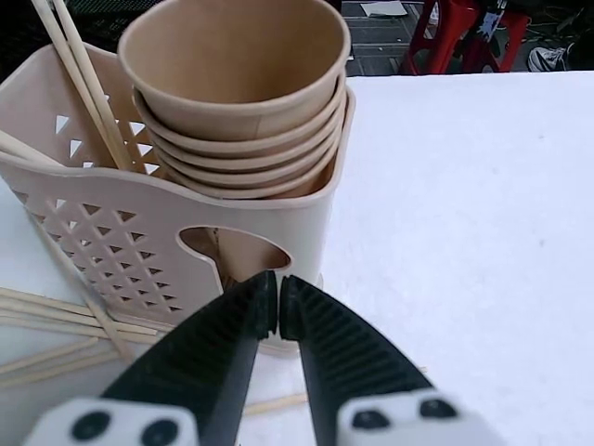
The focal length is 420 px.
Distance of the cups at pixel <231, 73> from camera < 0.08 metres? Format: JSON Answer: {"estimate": false}
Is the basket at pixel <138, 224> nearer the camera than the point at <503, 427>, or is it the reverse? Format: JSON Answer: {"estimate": "basket at pixel <138, 224>"}
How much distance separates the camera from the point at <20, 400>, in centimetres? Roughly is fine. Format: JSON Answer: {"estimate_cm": 25}
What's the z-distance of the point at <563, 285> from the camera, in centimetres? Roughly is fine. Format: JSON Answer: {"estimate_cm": 30}
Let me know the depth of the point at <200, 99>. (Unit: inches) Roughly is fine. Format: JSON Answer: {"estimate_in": 7}
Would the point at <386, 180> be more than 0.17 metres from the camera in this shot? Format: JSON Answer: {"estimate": true}
